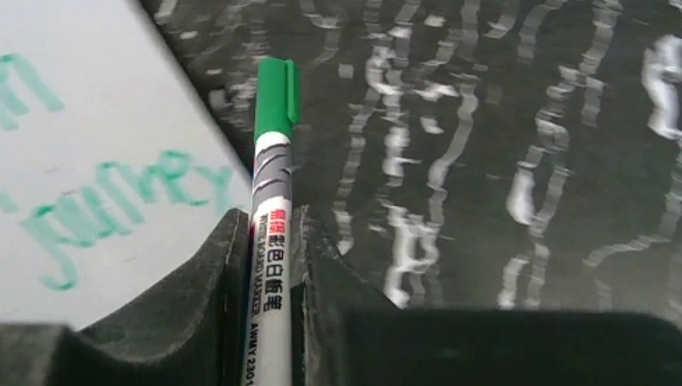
The camera is separated from the green marker at (274, 160) by 6.2 inches.
Relative to the camera, point (24, 59) sits at a depth of 10.0 inches.
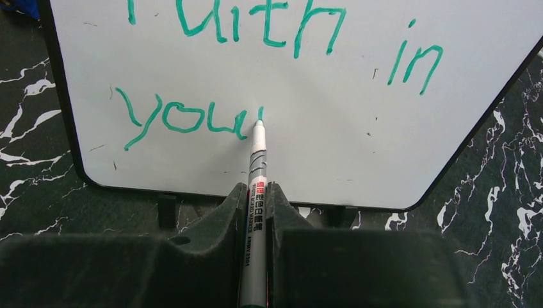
The camera is separated from the silver marker at (256, 212) by 5.0 inches.
Relative to the camera, point (514, 267) sits at a depth of 12.8 inches.
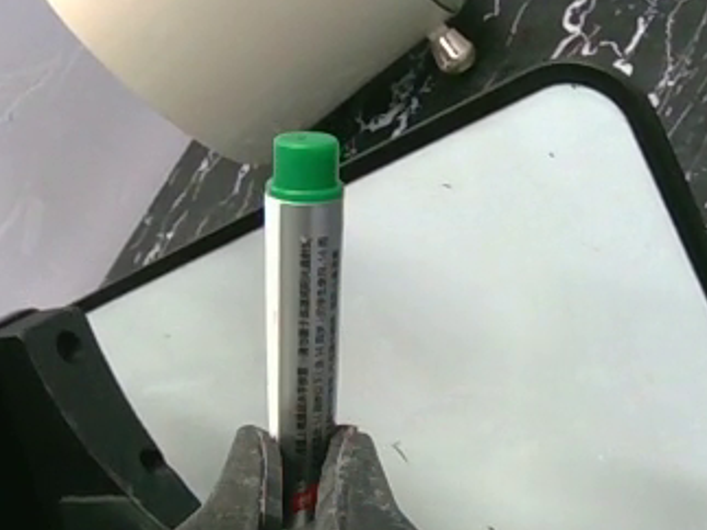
The camera is separated from the whiteboard marker at (300, 298) by 5.1 inches.
Relative to the camera, point (82, 489) sits at a depth of 8.0 inches.
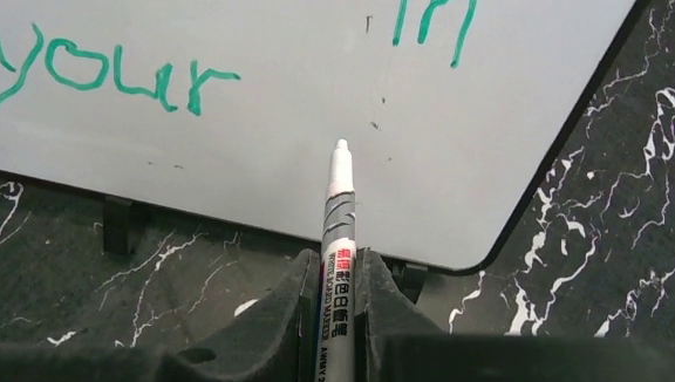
The camera is separated from the whiteboard at (256, 168) by 10.0 inches.
Relative to the camera, the grey marker at (338, 222) sits at a depth of 6.1 inches.
